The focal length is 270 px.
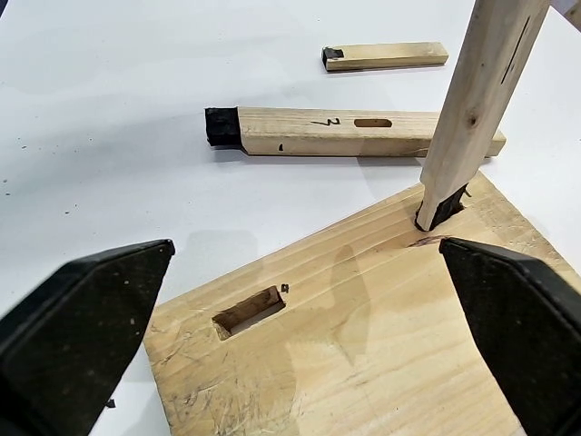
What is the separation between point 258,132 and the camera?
0.656ft

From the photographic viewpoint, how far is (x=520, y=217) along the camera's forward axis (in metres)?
0.176

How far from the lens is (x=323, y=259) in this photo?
0.526 feet

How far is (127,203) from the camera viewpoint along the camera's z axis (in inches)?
7.52

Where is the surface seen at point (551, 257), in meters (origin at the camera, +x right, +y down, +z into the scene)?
(0.149, 0.015, 0.163)

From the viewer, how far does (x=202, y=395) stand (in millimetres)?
122

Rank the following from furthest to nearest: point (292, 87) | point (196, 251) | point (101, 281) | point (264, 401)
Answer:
point (292, 87)
point (196, 251)
point (264, 401)
point (101, 281)

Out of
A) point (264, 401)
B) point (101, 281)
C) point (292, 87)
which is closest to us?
point (101, 281)

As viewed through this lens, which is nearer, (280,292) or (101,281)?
(101,281)

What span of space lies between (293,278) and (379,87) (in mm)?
217

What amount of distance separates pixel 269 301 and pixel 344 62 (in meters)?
0.238

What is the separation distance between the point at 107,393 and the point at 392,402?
0.113m

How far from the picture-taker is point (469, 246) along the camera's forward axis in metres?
0.084

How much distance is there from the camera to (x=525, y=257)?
6.9 centimetres

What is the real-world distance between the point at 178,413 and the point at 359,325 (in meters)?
0.090

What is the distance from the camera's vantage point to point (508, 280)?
6.7cm

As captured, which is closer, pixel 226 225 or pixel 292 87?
pixel 226 225

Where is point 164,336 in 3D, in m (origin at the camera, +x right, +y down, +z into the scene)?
(-0.067, 0.051, 0.135)

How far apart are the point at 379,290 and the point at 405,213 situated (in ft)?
0.185

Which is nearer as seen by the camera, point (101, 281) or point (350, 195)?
point (101, 281)

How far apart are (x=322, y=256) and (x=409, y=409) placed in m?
0.083

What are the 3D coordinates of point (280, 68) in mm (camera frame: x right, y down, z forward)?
(-20, -159, 270)

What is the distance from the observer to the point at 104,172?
0.201m
